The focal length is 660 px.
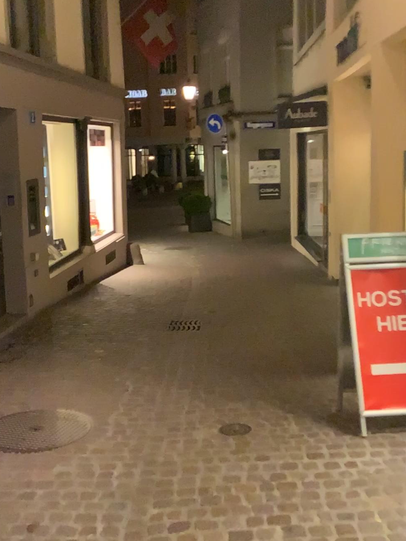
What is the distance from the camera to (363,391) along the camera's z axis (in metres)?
3.94

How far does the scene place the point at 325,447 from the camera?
150 inches

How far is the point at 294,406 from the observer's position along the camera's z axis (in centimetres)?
450

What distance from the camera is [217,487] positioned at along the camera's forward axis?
3373 mm

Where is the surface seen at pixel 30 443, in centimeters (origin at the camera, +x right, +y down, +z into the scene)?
(-102, 102, 398)

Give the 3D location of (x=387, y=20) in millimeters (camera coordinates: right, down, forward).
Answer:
(1328, -1788, 4607)

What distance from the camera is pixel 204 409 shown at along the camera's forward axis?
4538mm

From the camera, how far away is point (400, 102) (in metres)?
4.77

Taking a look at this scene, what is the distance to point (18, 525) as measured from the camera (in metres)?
3.08

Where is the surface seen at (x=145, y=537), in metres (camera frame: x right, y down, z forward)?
(-0.25, 1.16, 2.95)

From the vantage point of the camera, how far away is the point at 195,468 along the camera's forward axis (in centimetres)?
361

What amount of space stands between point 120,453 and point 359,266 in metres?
1.79

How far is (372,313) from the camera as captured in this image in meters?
4.01
